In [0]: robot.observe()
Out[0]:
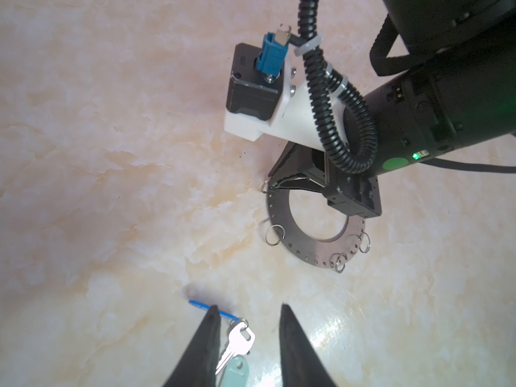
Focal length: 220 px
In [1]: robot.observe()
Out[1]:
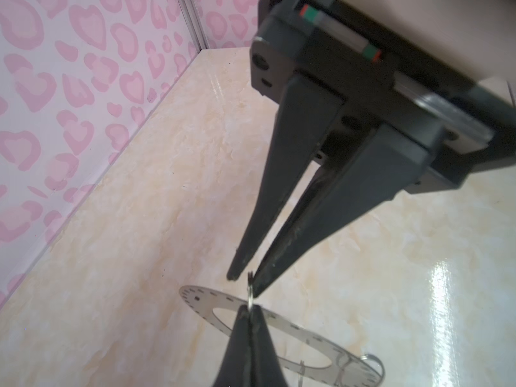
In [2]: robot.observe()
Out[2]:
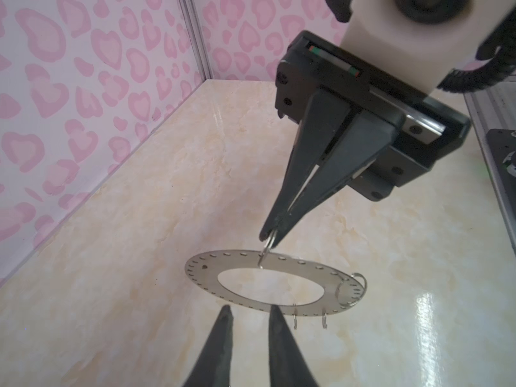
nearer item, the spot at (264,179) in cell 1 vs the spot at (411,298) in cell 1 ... the spot at (264,179) in cell 1
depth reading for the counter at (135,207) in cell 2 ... 42cm
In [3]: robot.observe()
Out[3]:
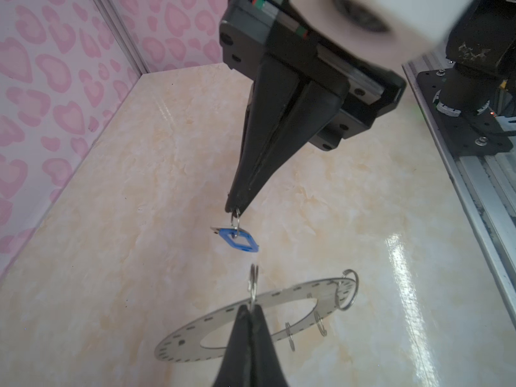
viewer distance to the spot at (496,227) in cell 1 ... 27cm
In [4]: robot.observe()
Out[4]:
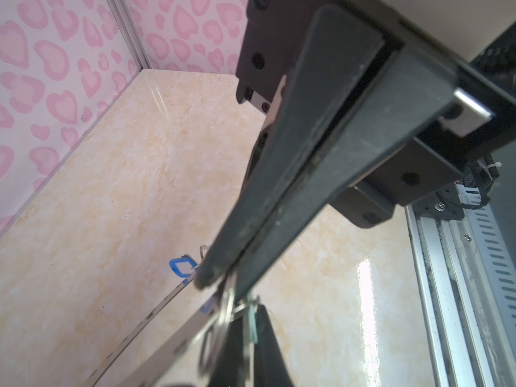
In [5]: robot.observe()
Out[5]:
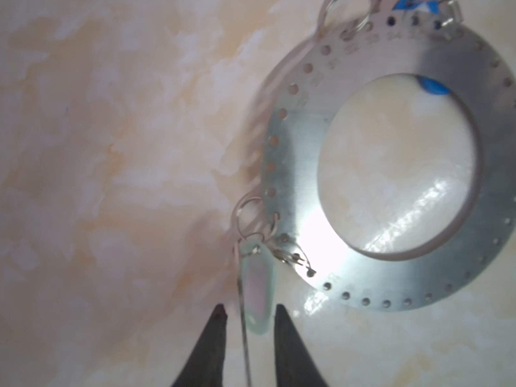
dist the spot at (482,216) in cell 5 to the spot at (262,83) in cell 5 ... 14cm
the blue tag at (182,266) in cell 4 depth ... 34cm
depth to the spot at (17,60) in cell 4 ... 40cm
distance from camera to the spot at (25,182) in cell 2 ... 38cm
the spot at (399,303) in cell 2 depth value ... 27cm
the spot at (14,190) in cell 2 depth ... 37cm
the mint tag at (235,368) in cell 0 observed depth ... 20cm
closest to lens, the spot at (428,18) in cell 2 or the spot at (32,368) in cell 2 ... the spot at (428,18) in cell 2
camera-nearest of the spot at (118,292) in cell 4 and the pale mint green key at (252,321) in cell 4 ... the pale mint green key at (252,321) in cell 4
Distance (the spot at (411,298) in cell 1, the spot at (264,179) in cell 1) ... 26cm
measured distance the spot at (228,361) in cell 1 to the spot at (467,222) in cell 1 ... 35cm
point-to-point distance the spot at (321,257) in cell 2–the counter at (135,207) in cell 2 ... 35cm
